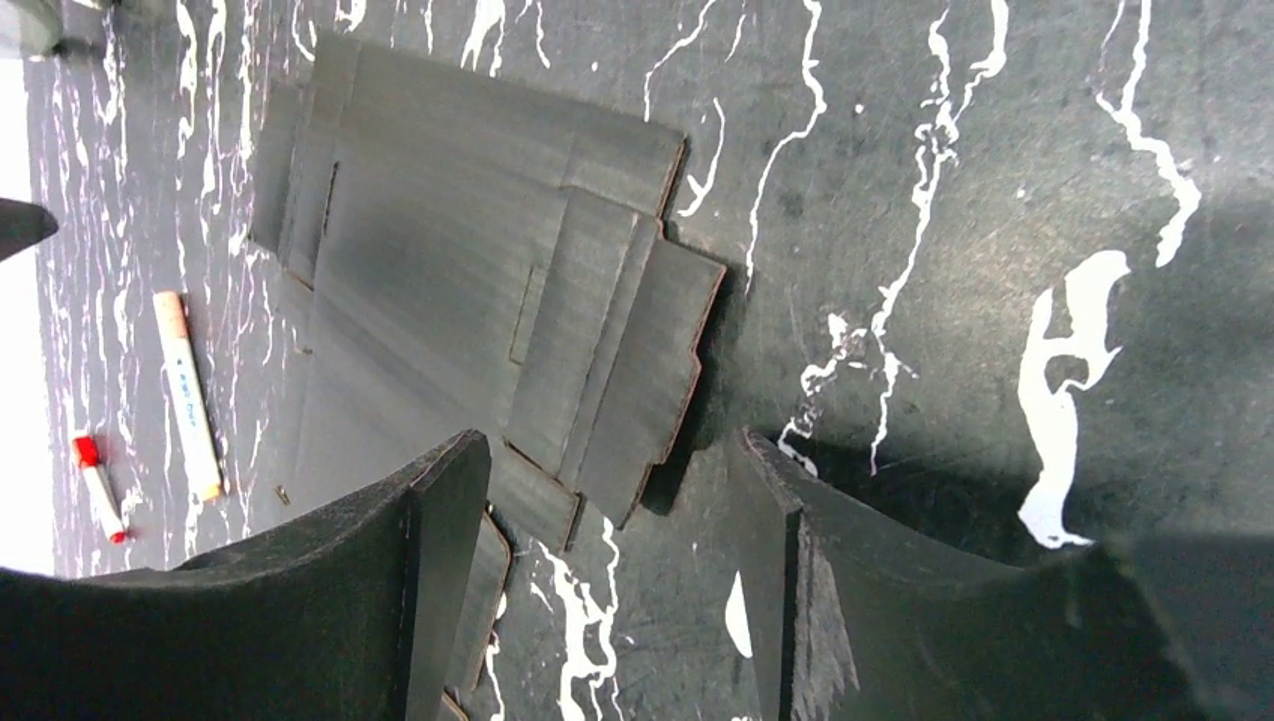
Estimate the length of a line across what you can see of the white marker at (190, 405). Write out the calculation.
True span ≈ 12.3 cm
Edge pixels: (168, 292), (210, 501)
Span in pixels = √((210 - 168)² + (501 - 292)²) = 213 px
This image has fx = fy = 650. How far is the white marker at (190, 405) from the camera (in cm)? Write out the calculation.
Distance = focal length × true span / span in pixels = 650 × 12.3 / 213 = 37.5 cm
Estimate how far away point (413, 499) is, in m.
0.10
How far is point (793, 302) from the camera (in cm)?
14.4
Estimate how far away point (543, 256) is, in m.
0.19
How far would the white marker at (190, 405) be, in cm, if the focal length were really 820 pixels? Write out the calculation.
Distance = focal length × true span / span in pixels = 820 × 12.3 / 213 = 47.4 cm
